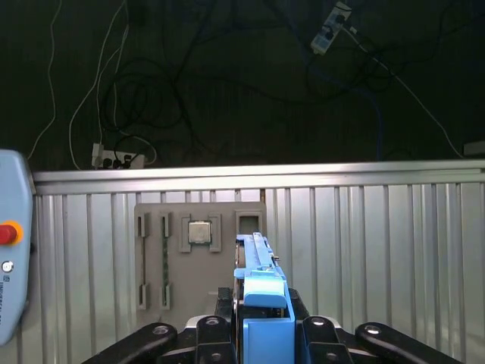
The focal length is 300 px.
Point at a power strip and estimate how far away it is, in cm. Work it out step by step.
Pixel: (100, 155)
Endpoints: (92, 156), (144, 156)
Span in pixels = 144 − 92 = 52 px
Real span ≈ 22.0 cm
Depth = focal length × real span ÷ span in pixels = 300 × 22.0 ÷ 52 = 126.9 cm
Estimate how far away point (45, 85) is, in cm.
134.1
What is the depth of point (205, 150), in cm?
132.8
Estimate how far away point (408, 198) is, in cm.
48.6
